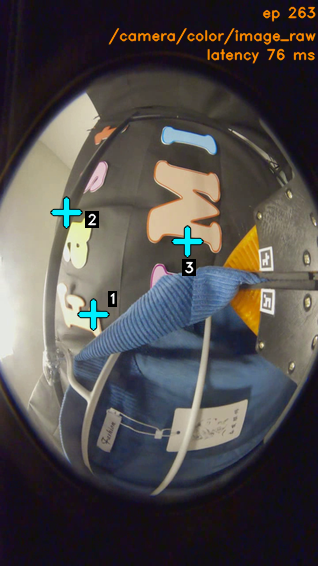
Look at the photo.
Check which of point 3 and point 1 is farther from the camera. point 1
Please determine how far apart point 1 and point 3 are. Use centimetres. 56.1 centimetres
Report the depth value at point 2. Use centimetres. 11.0 centimetres
